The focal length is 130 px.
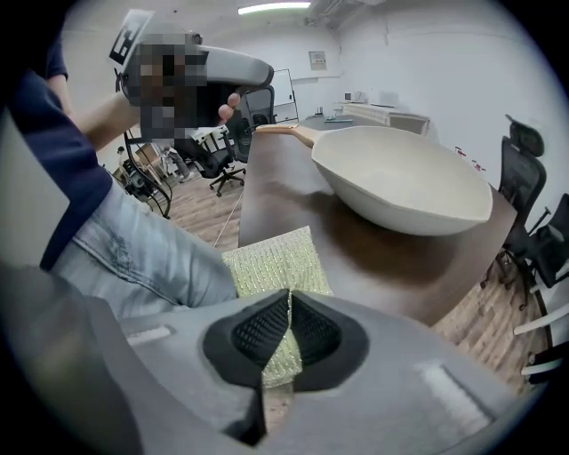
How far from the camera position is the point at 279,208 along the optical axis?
26.8 cm

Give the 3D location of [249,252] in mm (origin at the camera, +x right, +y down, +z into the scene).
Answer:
(-36, 27, 128)

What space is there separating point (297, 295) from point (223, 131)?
169.4 centimetres

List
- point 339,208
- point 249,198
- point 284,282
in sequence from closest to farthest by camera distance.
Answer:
point 284,282
point 339,208
point 249,198

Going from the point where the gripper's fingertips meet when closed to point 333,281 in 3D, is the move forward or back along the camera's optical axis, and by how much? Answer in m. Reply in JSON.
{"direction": "forward", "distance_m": 0.052}

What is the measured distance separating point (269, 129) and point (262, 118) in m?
1.090

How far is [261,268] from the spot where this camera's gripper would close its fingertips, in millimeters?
26

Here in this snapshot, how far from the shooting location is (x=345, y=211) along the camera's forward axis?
0.749 feet

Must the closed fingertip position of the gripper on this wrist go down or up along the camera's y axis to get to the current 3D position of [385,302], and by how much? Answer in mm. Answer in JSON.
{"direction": "down", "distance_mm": 39}

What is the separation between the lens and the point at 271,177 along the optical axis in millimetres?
358

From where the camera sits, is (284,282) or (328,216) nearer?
(284,282)

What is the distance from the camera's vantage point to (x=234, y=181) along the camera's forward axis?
2054 mm

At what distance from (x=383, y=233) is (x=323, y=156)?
0.532 feet

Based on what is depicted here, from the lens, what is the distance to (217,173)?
161.0 centimetres

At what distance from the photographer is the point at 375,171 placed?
27.4 centimetres

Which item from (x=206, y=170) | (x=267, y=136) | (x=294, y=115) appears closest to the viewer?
(x=267, y=136)

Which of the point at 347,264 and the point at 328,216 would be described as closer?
the point at 347,264

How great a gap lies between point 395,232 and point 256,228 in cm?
23.5

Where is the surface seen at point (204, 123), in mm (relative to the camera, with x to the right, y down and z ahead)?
(-102, -126, 129)

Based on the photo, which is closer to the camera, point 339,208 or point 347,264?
point 347,264

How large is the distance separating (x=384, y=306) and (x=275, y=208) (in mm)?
238

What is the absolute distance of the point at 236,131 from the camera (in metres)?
1.066

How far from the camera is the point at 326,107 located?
3.260 meters

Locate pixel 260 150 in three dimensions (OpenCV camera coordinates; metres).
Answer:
(-0.115, -0.323, 0.542)

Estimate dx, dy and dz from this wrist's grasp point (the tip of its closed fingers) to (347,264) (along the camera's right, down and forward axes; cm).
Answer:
(8.8, 0.0, 6.2)

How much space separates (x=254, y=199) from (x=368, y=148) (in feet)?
0.968

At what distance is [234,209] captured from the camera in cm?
158.3
